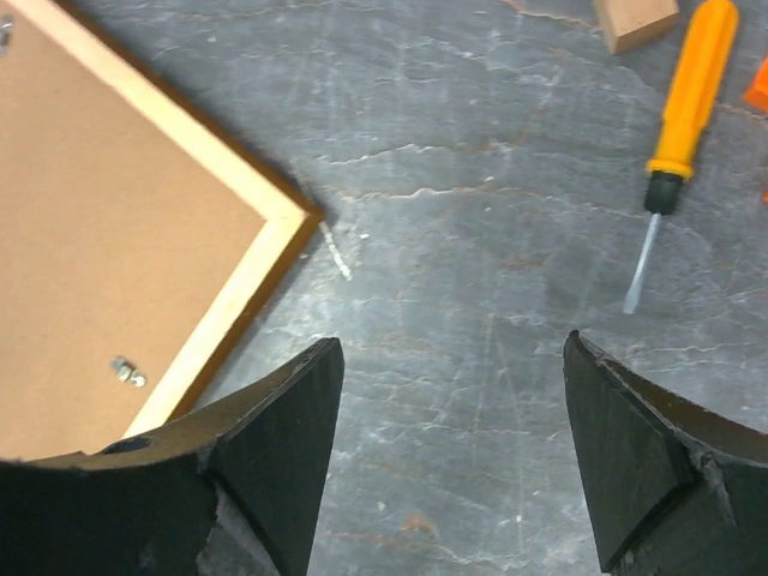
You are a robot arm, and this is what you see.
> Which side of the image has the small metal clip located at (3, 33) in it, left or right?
Left
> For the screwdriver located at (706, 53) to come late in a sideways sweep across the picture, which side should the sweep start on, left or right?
Left
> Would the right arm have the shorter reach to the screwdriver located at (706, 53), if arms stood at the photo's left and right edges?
Yes
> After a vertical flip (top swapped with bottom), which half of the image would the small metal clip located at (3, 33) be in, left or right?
Left
